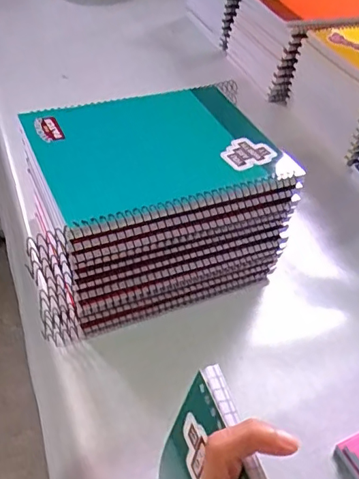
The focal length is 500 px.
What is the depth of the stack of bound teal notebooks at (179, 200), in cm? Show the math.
Opposite edges: (26, 171), (304, 171)
Actual size ≈ 26.2 cm
Size in pixels = 304 - 26 = 278 px
Distance from the camera = focal length * actual size / size in pixels = 500 * 26.2 / 278 = 47.1 cm
